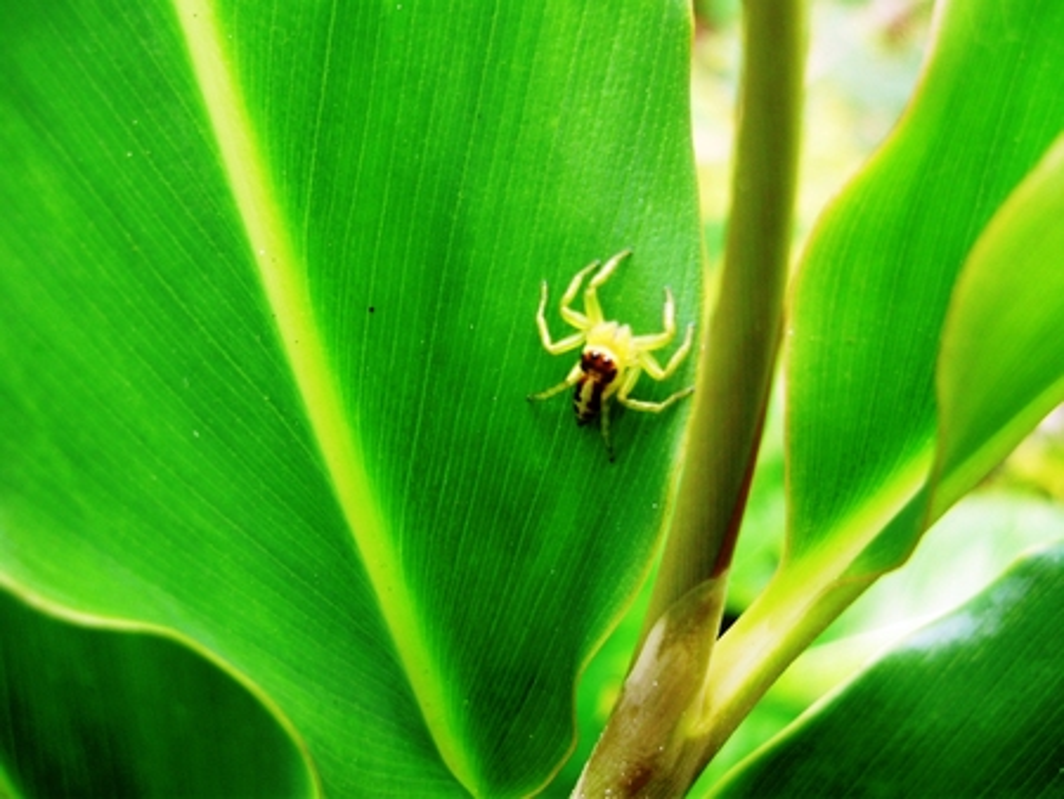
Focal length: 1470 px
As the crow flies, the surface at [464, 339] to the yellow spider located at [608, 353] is 2 cm.
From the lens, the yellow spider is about 17 cm away.
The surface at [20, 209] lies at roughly 15 cm from the camera.
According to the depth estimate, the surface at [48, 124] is 15 cm from the camera.
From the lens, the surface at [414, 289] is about 15 cm away.
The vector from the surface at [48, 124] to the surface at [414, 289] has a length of 4 cm.
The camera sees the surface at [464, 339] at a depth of 16 cm.
